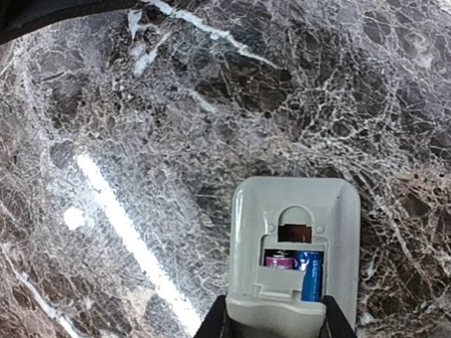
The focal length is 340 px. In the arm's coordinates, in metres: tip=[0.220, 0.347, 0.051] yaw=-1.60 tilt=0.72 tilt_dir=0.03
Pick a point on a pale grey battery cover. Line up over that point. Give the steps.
Pale grey battery cover: pixel (270, 316)
Going straight down, the gripper lands at: (276, 311)
Gap right in the picture ≈ -0.001 m
Gap up in the picture ≈ 0.001 m
Picture right, in the arm's axes = (cos(yaw), sin(yaw)) = (cos(-1.60), sin(-1.60)) = (-0.029, -1.000)
Picture up, in the arm's axes = (-sin(yaw), cos(yaw)) = (1.000, -0.029)
Move = gap right × picture right + gap up × picture up = -0.001 × (-0.029, -1.000) + 0.001 × (1.000, -0.029) = (0.001, 0.001) m
Goal = tip + move = (0.220, 0.347) + (0.001, 0.001) = (0.221, 0.348) m
Distance to move = √(0.001² + 0.001²) = 0.001 m
Lined up to begin with (within 0.02 m)? 0.001 < 0.02, so yes
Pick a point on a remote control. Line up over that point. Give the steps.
Remote control: pixel (294, 212)
Going straight down, the gripper lands at: (276, 311)
Gap right in the picture ≈ 0.006 m
Gap up in the picture ≈ 0.031 m
Picture right, in the arm's axes = (cos(yaw), sin(yaw)) = (cos(-1.60), sin(-1.60)) = (-0.029, -1.000)
Picture up, in the arm's axes = (-sin(yaw), cos(yaw)) = (1.000, -0.029)
Move = gap right × picture right + gap up × picture up = 0.006 × (-0.029, -1.000) + 0.031 × (1.000, -0.029) = (0.031, -0.007) m
Goal = tip + move = (0.220, 0.347) + (0.031, -0.007) = (0.251, 0.340) m
Distance to move = √(0.031² + (-0.007)²) = 0.032 m
Lined up to begin with (within 0.02 m)? 0.032 ≥ 0.02, so no
